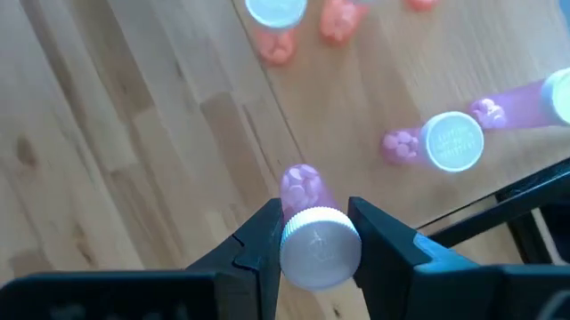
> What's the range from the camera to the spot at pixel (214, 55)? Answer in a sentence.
The depth of the spot at pixel (214, 55) is 32.9 cm.
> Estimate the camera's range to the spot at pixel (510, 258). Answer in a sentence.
From where the picture was taken, the spot at pixel (510, 258) is about 34.7 cm away.
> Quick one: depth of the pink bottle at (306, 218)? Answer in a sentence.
The z-distance from the camera to the pink bottle at (306, 218) is 8.6 cm.
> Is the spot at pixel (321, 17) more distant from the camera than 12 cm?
Yep.
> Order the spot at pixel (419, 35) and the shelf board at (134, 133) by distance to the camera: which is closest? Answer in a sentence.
Depth-wise, of the spot at pixel (419, 35) and the shelf board at (134, 133), the nearer is the spot at pixel (419, 35).
